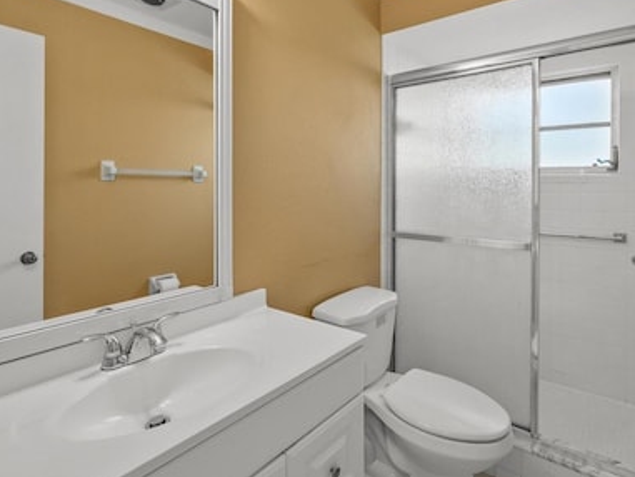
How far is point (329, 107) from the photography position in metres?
1.68

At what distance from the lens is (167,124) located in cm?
121

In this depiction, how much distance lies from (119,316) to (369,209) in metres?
1.24

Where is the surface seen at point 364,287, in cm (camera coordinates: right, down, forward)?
(25, 24, 193)

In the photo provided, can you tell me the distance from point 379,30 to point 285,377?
5.95 ft

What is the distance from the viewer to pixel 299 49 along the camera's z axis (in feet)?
4.99

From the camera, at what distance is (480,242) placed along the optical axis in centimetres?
181

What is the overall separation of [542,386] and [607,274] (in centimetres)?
80

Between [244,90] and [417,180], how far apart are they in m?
1.06

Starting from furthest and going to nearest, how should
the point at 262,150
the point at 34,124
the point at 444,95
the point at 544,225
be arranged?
the point at 544,225
the point at 444,95
the point at 262,150
the point at 34,124

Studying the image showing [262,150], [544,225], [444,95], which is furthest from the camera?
[544,225]

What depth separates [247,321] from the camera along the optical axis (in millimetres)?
1341

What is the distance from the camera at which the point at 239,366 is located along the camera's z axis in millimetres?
1118

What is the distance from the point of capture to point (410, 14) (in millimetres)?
1808

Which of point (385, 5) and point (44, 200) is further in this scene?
point (385, 5)

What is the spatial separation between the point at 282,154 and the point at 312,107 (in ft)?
0.89

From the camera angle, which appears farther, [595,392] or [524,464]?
[595,392]

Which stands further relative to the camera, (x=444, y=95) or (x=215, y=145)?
(x=444, y=95)

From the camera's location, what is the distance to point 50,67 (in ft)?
3.25

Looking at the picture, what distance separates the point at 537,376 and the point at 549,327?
0.74 m

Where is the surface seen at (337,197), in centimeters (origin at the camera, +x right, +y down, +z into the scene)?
(11, -20, 179)

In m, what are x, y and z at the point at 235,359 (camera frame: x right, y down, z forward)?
(-0.21, 0.33, 1.13)

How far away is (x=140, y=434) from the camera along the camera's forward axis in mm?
778
